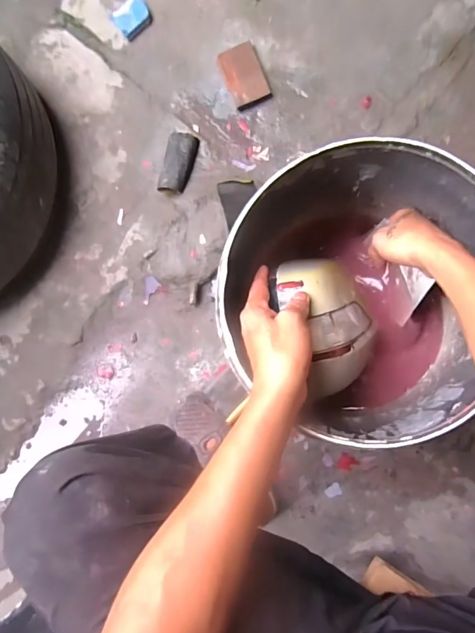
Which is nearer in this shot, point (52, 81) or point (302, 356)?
point (302, 356)

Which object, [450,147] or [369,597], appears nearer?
[369,597]

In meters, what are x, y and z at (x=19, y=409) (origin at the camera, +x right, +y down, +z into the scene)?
(-0.426, 0.186, 0.805)

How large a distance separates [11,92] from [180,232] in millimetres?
349

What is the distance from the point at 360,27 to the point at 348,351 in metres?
0.694

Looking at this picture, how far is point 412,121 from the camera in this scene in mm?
774

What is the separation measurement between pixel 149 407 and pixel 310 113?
0.645m

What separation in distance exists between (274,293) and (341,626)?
353 millimetres

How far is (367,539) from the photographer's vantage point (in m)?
0.702

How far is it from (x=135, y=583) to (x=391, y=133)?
0.821 meters

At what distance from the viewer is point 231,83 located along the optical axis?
2.662 feet

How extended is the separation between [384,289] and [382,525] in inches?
18.09

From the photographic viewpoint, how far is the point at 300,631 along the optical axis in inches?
14.53

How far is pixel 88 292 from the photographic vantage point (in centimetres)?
80.2

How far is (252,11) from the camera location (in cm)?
82.7

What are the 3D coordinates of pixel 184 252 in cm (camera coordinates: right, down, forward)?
(-9.8, -11.7, 77.1)

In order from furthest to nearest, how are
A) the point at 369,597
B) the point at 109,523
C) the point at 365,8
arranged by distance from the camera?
the point at 365,8, the point at 369,597, the point at 109,523

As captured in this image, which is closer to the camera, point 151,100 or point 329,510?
point 329,510

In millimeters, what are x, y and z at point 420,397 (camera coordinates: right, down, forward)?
(227, 101, 482)

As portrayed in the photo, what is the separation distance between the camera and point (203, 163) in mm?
815

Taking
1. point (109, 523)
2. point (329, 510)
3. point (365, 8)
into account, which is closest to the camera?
point (109, 523)

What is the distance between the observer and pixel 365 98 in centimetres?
77.7

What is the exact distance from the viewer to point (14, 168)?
2.296 ft
